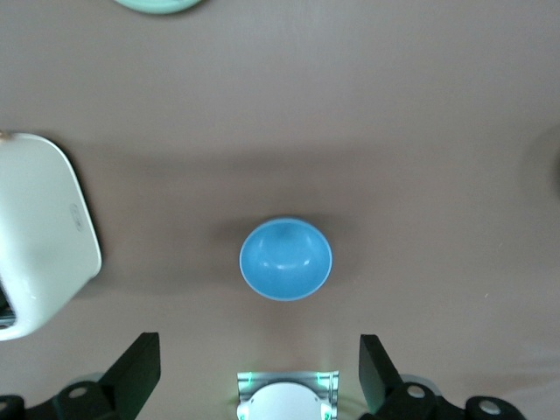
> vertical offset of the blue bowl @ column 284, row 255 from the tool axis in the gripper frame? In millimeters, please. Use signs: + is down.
37
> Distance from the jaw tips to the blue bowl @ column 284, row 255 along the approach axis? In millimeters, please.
371
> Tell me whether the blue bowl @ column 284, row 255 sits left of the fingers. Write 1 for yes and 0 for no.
0
